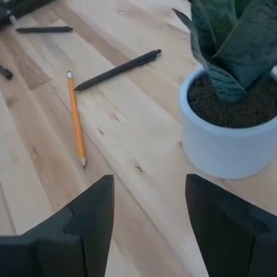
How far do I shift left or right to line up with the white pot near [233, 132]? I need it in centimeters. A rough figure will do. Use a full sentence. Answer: Centering the tool tip on the white pot near [233, 132] calls for a sideways translation of 7 cm right.
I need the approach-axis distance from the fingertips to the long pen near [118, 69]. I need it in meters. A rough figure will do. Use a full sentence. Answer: Projected onto the approach axis, the distance from the fingertips to the long pen near [118, 69] comes to 0.30 m.
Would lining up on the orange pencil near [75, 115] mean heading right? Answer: No
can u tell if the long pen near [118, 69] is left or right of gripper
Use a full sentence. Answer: Relative to the end effector, the long pen near [118, 69] falls on the left.
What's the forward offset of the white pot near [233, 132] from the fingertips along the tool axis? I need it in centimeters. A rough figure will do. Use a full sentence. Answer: The fingertips would draw level with the white pot near [233, 132] after a forward move of 9 cm.
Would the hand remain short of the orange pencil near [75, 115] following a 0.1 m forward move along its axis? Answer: Yes
